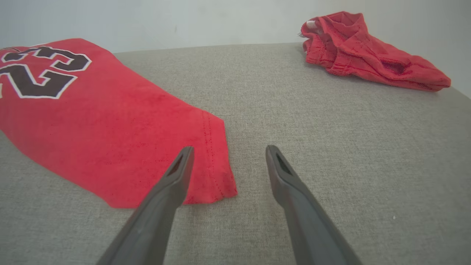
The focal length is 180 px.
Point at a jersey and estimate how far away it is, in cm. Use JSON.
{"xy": [92, 139], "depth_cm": 15.0}
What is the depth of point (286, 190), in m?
0.083
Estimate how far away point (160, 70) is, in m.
0.265
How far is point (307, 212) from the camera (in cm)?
7.1
